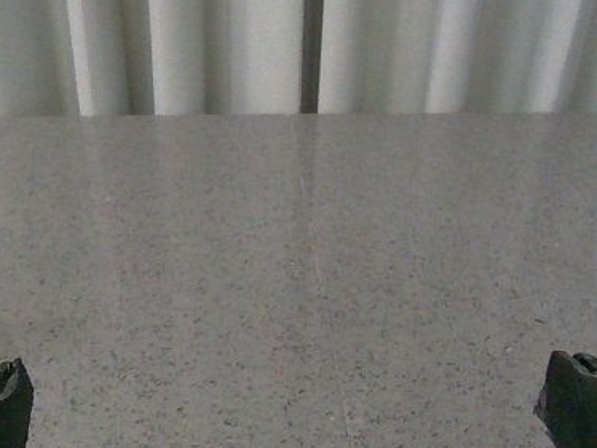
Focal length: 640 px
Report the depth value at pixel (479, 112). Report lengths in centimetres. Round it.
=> 75
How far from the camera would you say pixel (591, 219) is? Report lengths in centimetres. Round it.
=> 51
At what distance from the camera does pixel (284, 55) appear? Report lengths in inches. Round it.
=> 26
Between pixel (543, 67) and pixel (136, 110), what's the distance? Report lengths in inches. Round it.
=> 18
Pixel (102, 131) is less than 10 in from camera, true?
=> no
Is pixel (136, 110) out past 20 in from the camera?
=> yes
